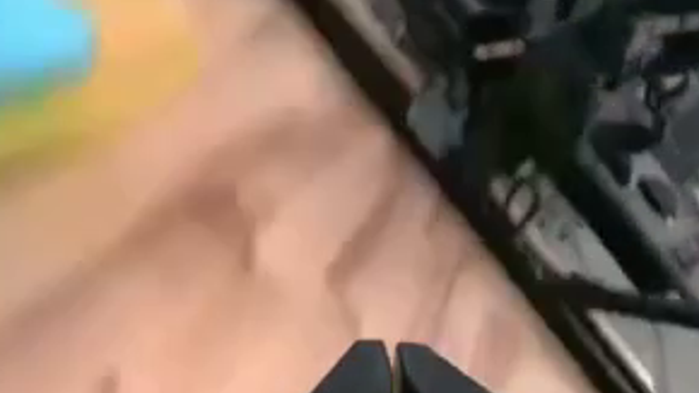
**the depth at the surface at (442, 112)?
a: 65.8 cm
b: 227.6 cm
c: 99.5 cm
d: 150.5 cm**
a

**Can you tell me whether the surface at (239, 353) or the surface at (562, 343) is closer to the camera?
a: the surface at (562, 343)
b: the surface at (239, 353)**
b

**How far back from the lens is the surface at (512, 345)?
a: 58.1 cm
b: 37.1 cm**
a

